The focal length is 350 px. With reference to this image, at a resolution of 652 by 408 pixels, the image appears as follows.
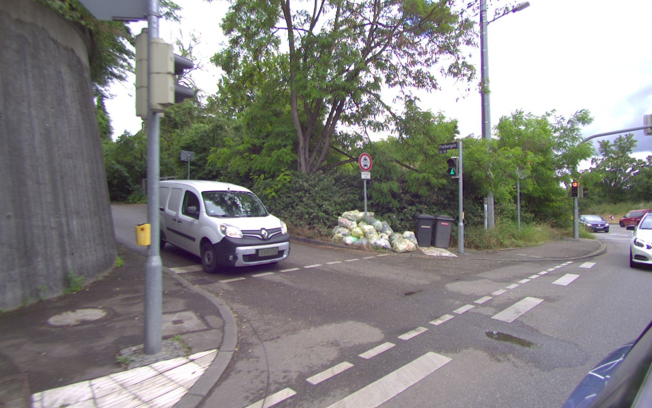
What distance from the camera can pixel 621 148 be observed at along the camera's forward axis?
172 ft

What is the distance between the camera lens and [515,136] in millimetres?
19382

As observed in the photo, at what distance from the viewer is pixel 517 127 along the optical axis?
20001 millimetres

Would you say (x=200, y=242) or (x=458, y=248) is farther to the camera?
(x=458, y=248)

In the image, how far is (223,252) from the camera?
266 inches

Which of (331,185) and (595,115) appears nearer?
(331,185)

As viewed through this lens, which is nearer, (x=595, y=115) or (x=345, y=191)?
(x=345, y=191)

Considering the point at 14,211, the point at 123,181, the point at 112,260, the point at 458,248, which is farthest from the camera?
the point at 123,181

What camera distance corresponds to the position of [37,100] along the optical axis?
4.99m

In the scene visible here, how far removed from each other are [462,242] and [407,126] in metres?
4.32

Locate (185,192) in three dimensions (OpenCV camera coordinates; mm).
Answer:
(-3301, -266, 8124)

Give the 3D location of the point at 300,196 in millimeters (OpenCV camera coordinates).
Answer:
(-933, -257, 12873)

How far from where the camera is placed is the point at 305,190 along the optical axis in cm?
1276

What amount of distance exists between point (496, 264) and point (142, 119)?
32.0m

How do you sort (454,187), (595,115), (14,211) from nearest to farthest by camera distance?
(14,211) < (454,187) < (595,115)

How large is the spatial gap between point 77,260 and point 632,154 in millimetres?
68651

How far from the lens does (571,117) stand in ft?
57.3

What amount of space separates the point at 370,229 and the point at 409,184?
2.60m

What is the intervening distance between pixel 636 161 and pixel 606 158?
11.7ft

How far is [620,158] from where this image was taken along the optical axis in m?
56.1

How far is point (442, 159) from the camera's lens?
12.0 m

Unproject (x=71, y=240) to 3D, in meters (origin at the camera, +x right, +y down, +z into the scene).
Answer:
(-3.87, 0.54, 5.24)

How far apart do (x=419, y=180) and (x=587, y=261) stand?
18.9 feet
